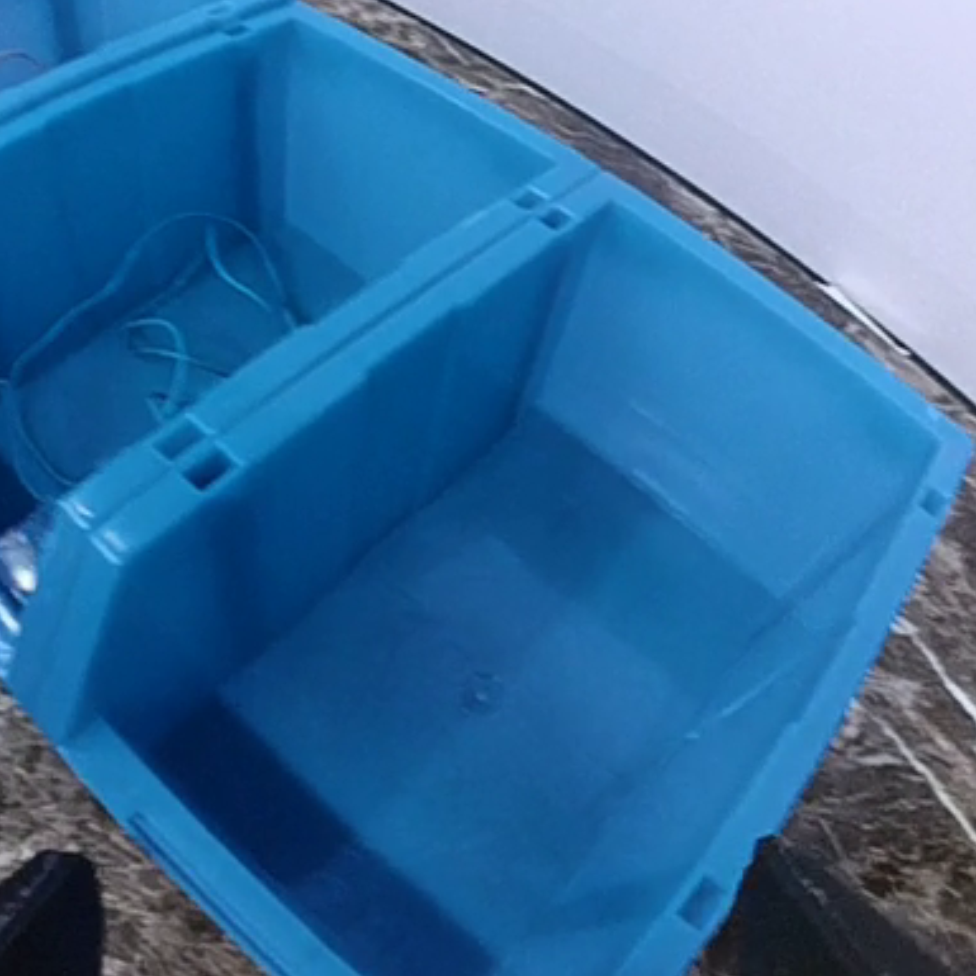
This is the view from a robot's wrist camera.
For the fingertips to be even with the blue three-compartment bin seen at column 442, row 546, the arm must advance 0.21 m.
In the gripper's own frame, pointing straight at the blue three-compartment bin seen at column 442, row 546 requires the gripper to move down.
